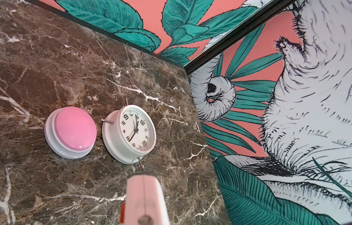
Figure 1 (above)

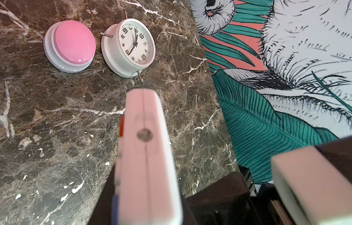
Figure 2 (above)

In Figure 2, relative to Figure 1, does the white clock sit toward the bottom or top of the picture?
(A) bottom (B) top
(B) top

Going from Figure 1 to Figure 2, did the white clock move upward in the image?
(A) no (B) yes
(B) yes

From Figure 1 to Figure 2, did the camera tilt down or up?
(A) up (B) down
(B) down

